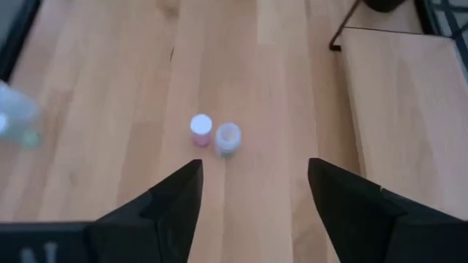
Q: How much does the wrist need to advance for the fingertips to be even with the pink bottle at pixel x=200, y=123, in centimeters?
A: 18.5 cm
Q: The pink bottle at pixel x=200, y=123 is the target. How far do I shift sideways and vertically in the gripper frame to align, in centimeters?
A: 5.2 cm left / 4.1 cm down
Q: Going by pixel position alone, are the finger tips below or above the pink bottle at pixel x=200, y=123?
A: below
